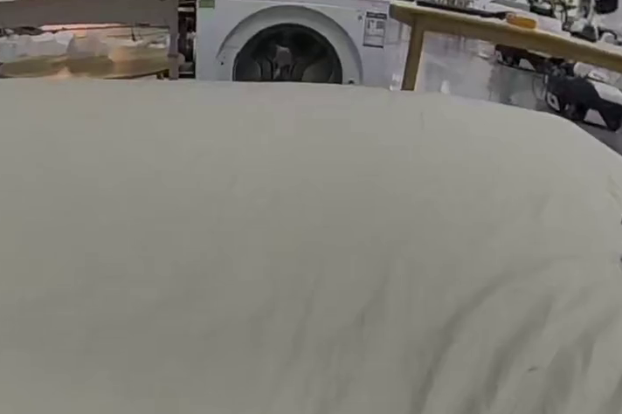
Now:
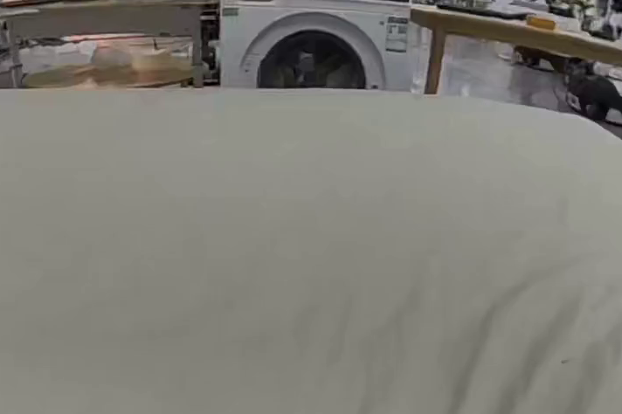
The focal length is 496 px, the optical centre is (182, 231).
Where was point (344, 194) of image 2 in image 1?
[313, 190]
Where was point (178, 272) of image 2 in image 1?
[139, 267]
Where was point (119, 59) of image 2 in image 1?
[95, 50]
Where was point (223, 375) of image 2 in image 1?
[180, 374]
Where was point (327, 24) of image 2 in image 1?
[304, 18]
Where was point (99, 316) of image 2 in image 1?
[57, 312]
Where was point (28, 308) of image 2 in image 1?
out of view
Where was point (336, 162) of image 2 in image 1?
[307, 157]
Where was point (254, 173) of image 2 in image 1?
[223, 167]
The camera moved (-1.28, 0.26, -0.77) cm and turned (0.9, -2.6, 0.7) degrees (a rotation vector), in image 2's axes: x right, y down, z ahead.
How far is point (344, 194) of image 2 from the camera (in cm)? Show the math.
Match in image 1: (313, 190)
Lens distortion: small
Corrected for the turn = (313, 190) rotated by (-0.9, 2.6, -0.7) degrees = (337, 196)
Shift in x = 337 - 344 = -7 px, too small to triangulate
Depth by eye ≈ 54.5 cm
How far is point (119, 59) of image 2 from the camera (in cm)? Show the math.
Match in image 1: (95, 50)
Lens distortion: too large to triangulate
Depth by eye ≈ 207.9 cm
